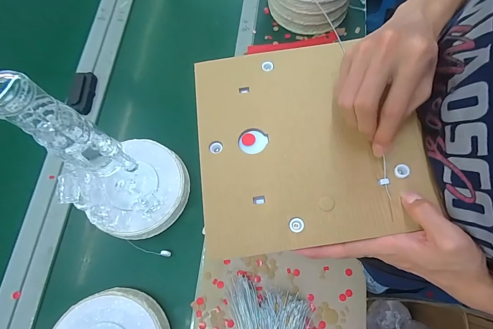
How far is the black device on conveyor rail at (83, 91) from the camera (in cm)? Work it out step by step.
Edge pixels: (91, 72), (79, 113)
Actual span ≈ 10.2 cm
Span in the image = √((91 − 79)² + (113 − 72)²) = 43 px
Focal length ≈ 270 px
Distance = focal length × actual span / span in the image = 270 × 10.2 / 43 = 64.0 cm
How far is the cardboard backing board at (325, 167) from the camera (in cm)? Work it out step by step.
Edge pixels: (200, 163), (421, 131)
Actual span ≈ 22.1 cm
Span in the image = √((421 − 200)² + (163 − 131)²) = 223 px
Distance = focal length × actual span / span in the image = 270 × 22.1 / 223 = 26.8 cm
